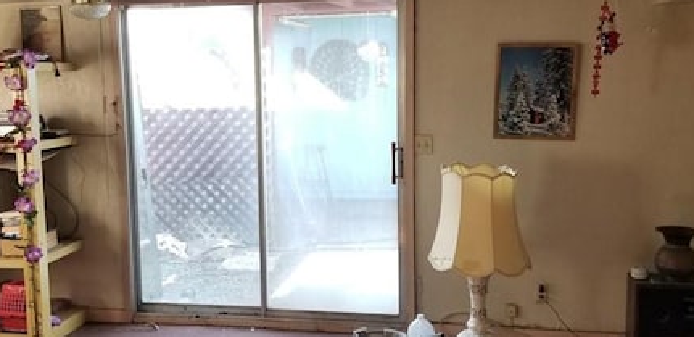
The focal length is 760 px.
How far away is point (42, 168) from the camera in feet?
14.3

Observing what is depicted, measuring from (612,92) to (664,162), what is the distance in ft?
1.42

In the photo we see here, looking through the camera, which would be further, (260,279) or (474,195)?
(260,279)

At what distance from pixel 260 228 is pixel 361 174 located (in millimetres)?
691

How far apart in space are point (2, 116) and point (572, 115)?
3050 millimetres

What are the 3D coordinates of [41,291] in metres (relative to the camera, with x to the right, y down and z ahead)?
(-1.66, 0.67, 4.03)

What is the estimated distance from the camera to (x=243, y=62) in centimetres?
437

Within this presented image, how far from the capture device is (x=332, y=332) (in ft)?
14.3

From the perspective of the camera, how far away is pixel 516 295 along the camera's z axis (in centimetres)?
420

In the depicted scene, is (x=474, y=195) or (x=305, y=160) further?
(x=305, y=160)

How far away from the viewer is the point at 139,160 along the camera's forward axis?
4.55 m

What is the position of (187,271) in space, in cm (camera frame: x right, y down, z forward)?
(-99, 64, 466)

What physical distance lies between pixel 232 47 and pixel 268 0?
35 cm

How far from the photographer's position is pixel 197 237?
182 inches

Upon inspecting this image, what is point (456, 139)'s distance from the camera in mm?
4140

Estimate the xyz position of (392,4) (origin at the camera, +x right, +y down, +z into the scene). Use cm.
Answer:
(24, -89, 417)

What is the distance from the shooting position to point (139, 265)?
4.62 meters

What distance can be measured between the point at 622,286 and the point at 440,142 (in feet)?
3.93

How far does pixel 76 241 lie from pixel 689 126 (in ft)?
11.3

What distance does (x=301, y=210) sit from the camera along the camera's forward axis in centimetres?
445
